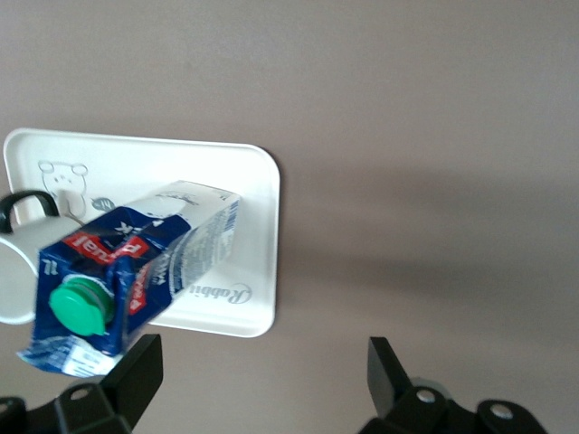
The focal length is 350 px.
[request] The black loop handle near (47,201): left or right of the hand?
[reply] Left.
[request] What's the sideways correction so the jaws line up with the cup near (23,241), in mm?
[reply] 242 millimetres left.
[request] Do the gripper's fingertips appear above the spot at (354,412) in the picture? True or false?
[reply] True.
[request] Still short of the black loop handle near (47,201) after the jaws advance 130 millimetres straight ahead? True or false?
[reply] True.
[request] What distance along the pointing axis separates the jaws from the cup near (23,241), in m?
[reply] 0.170 metres.
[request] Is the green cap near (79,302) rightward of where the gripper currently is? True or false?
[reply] False.
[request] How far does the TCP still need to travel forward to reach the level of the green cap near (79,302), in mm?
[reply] 22 millimetres.
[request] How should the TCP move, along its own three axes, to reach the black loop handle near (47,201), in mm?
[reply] 250 millimetres left / 54 millimetres up / 219 millimetres forward.
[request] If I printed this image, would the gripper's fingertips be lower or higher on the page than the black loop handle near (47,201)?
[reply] Lower.
